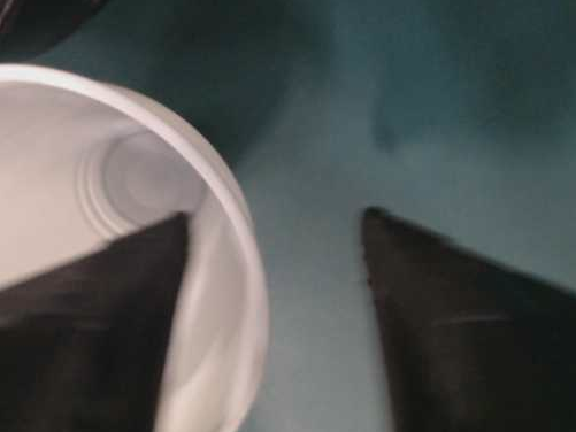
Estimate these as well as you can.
Give me the range from the camera to the spot at 423,98. Measure in cm. Tell me briefly.
Answer: Estimated at 18.4 cm.
Find the real distance, not the image one, between the spot at 413,25 and the spot at 492,28. Measure in cm. Tell me briefly.
Answer: Best guess: 2.0 cm.
The spot at 215,45 to the spot at 566,114, how far in cm? Tell me briefly.
Answer: Around 9.1 cm.
